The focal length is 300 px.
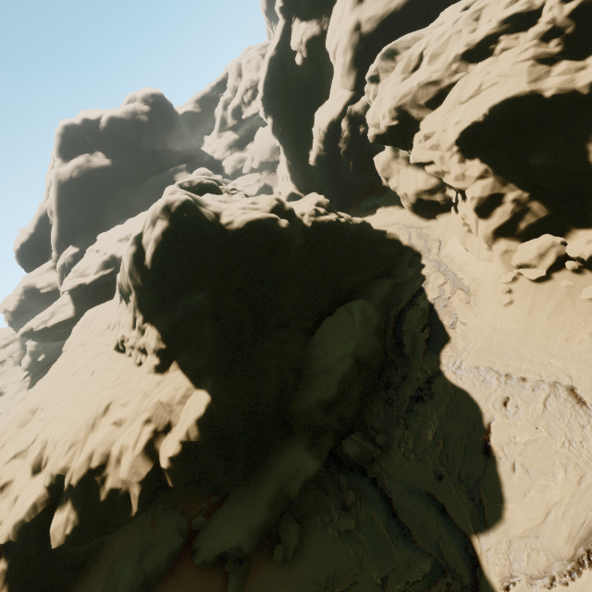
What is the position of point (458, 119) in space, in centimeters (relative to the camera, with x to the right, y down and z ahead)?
(752, -816, 1371)

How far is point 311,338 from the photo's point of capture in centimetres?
1606

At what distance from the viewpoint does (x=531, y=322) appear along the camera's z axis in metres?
11.1

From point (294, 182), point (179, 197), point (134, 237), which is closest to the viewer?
point (179, 197)

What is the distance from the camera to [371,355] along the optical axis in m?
13.0

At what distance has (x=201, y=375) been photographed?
1102 cm

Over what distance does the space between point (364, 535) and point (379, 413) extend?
4.09 meters

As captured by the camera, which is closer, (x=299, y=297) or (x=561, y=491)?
(x=561, y=491)

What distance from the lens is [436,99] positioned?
15.8 m

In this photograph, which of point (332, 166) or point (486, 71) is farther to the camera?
point (332, 166)

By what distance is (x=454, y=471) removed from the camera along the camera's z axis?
9102 mm

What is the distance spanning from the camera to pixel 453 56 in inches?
590

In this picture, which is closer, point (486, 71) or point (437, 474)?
point (437, 474)

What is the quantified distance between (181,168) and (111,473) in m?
76.8

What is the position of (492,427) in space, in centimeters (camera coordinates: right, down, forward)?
(628, 421, 946)

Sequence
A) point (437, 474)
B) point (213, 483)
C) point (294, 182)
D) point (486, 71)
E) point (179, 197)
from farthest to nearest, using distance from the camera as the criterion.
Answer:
point (294, 182) → point (486, 71) → point (179, 197) → point (213, 483) → point (437, 474)

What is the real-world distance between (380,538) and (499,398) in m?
5.91

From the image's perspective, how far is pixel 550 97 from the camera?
1175cm

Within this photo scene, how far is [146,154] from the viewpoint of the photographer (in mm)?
78312

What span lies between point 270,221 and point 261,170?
235 feet

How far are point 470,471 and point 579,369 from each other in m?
4.79

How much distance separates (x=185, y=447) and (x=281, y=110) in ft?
131

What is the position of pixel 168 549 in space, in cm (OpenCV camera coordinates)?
(-464, 927, 1080)
